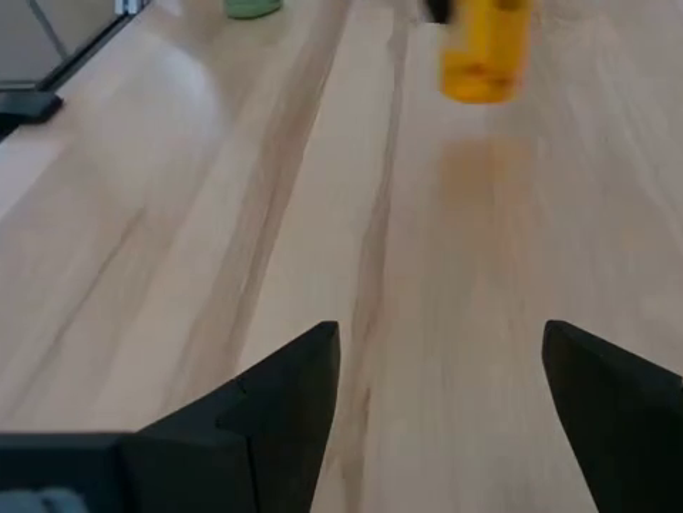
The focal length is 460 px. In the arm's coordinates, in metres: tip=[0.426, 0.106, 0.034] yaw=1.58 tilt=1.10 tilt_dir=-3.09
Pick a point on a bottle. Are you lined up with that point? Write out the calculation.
Bottle: at (484, 49)
Where the gripper would land if lowered straight down: (442, 415)
Error right in the picture ≈ 0.026 m
Error up in the picture ≈ 0.138 m
Picture right, in the arm's axes = (cos(yaw), sin(yaw)) = (cos(1.58), sin(1.58)) = (-0.009, 1.000)
Picture up, in the arm's axes = (-sin(yaw), cos(yaw)) = (-1.000, -0.009)
Move = error right × picture right + error up × picture up = 0.026 × (-0.009, 1.000) + 0.138 × (-1.000, -0.009) = (-0.138, 0.025) m
Target = tip + move = (0.426, 0.106) + (-0.138, 0.025) = (0.288, 0.131) m
Length of the move = √((-0.138)² + 0.025²) = 0.140 m
Lined up (within 0.02 m)? 0.140 ≥ 0.02, so no
